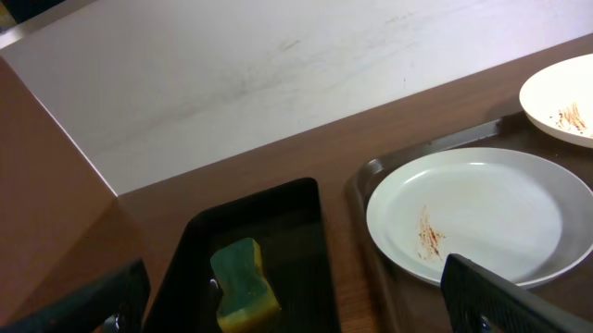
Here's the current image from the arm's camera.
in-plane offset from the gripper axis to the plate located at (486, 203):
19cm right and 9cm down.
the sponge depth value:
27cm.
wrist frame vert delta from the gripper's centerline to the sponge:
17cm down.
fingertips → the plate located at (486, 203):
28cm.
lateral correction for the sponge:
Left.
